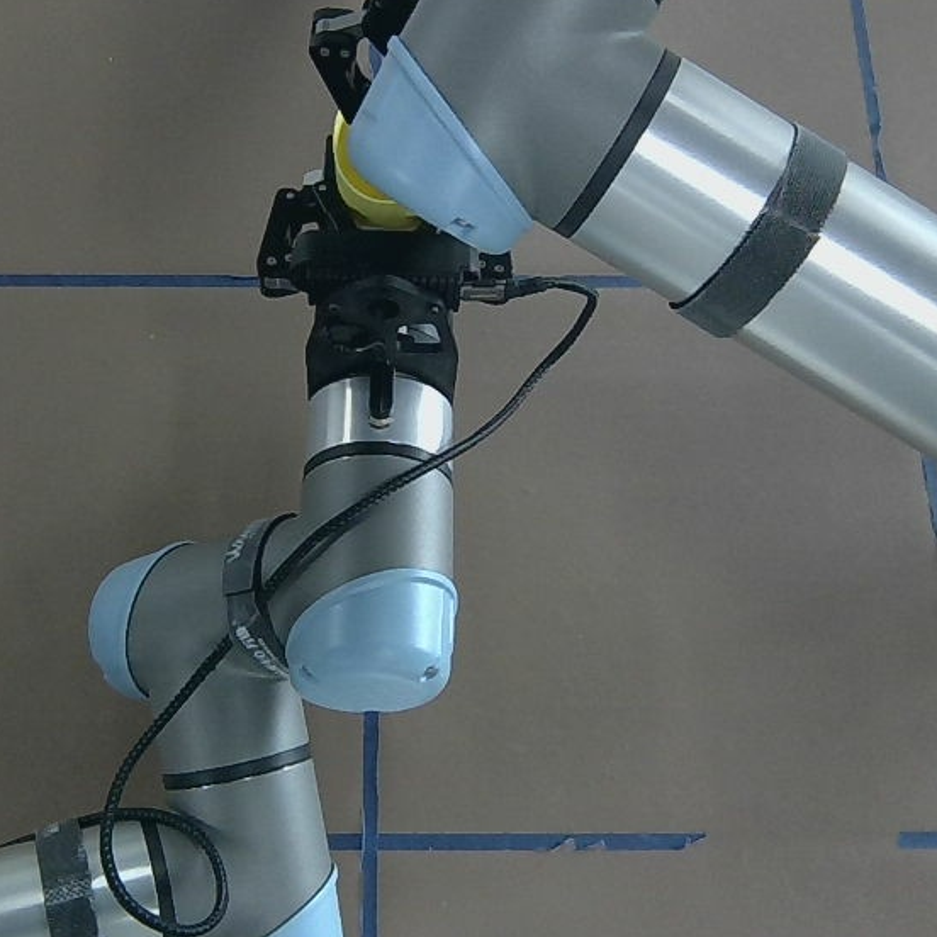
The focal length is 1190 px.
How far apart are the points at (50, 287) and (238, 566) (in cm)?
41.3
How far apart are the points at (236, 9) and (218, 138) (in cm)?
12.4
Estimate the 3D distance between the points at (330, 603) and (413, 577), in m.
0.04
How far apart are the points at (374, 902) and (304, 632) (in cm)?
29.5
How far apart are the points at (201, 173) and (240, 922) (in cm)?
57.6
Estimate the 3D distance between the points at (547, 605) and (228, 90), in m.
0.48
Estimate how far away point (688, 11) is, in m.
0.99
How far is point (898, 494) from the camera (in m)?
0.84
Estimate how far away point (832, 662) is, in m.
0.80
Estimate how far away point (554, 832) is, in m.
0.76
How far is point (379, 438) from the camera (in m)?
0.57
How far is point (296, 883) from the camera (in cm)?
56.7
